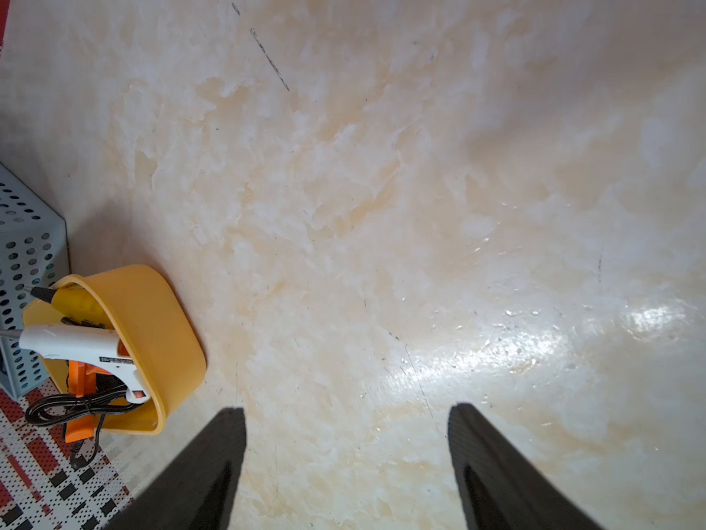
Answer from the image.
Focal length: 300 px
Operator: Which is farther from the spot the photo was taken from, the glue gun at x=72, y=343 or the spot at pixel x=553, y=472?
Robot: The glue gun at x=72, y=343
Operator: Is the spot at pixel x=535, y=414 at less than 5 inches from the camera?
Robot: No
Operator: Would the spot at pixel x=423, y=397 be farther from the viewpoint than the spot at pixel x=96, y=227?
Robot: No
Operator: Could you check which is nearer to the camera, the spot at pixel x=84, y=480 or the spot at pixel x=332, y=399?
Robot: The spot at pixel x=332, y=399
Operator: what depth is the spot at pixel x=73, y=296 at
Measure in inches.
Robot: Approximately 10.9 inches
